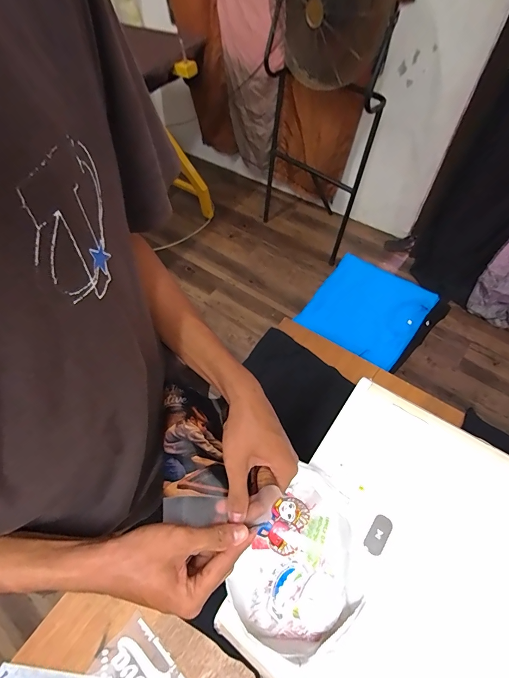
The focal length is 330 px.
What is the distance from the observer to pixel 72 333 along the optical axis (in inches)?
9.18

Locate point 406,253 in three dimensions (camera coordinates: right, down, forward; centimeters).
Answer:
(89.6, -50.2, 197.2)

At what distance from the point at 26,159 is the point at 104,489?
292mm

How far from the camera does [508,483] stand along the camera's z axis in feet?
1.524

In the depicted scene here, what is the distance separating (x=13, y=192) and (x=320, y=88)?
62.08 inches

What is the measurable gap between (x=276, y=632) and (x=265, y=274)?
1745 millimetres

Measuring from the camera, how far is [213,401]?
17.06 inches

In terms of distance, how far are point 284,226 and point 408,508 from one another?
1947 millimetres

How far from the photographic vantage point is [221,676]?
0.501 metres

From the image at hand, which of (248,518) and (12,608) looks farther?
(12,608)

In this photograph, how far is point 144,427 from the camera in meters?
0.336

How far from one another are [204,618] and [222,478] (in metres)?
0.305

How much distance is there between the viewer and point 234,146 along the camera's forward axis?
2.108m

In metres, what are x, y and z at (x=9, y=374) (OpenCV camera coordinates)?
(-0.152, 0.022, 0.208)

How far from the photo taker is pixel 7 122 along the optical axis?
0.559 feet

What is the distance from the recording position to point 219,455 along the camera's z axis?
38.1 centimetres

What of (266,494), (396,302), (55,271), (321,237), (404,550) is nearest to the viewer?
(55,271)

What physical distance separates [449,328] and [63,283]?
1880mm

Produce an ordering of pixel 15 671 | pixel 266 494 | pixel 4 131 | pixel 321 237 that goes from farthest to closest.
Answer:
pixel 321 237 → pixel 15 671 → pixel 266 494 → pixel 4 131

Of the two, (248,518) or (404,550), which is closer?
(248,518)

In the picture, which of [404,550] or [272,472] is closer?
[272,472]

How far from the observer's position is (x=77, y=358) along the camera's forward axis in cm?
24.2

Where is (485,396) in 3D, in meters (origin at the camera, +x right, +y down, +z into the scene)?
(1.043, 0.259, 1.511)
